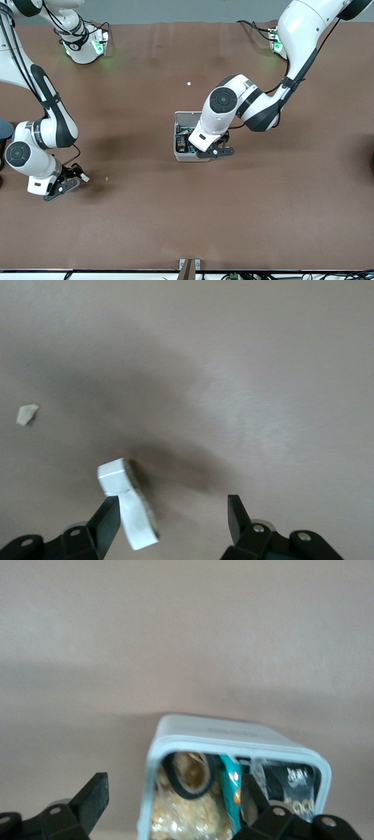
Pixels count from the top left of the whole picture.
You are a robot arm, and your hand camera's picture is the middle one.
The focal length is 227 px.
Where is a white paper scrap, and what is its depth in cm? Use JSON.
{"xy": [127, 503], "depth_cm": 15.8}
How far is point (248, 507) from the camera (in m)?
0.178
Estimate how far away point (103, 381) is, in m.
0.164
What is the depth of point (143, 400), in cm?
16.6
